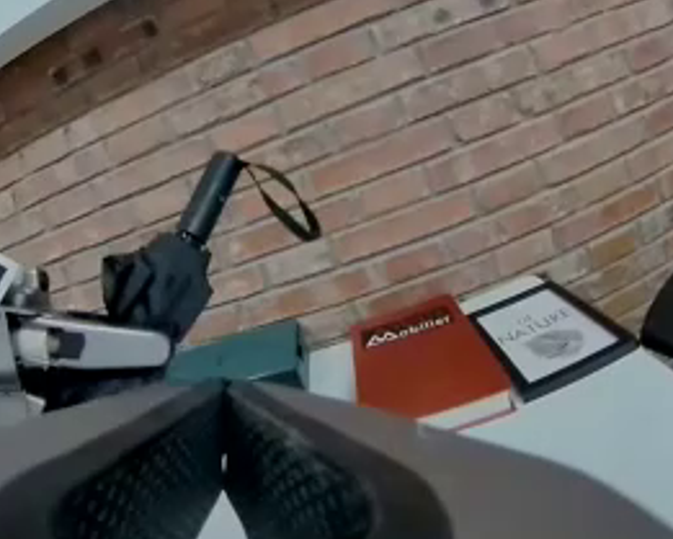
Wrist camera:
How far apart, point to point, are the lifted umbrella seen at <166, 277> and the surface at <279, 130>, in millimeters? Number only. 383
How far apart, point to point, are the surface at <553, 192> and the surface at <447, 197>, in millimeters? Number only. 191
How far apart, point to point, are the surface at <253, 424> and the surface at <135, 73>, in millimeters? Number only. 639
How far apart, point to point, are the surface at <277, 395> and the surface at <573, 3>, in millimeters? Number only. 776
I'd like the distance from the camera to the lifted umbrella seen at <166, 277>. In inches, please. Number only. 10.8
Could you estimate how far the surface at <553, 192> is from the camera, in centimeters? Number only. 64.7
